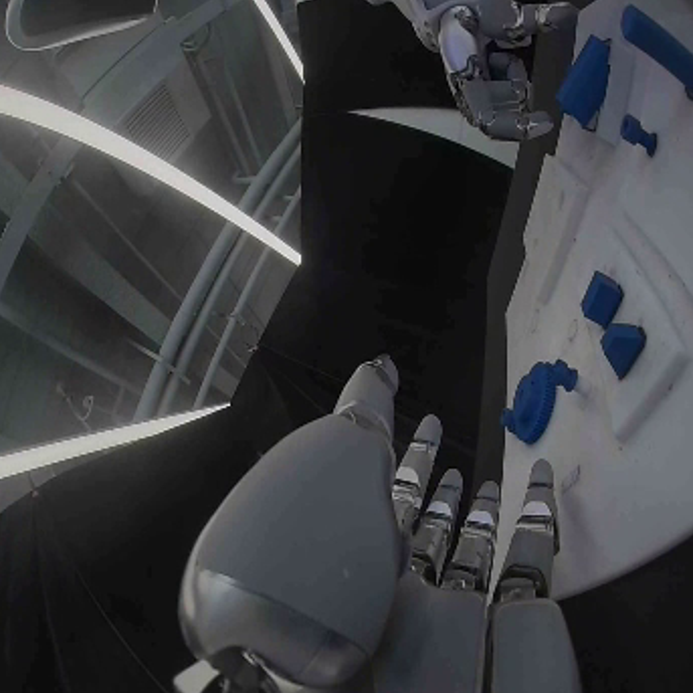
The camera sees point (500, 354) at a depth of 0.39 m.
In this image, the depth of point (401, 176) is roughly 1.33 m.
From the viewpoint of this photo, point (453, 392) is 1.24 m away.
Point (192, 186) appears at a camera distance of 1.44 m.
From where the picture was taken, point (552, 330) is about 0.20 m away.
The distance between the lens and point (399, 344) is 1.48 m.
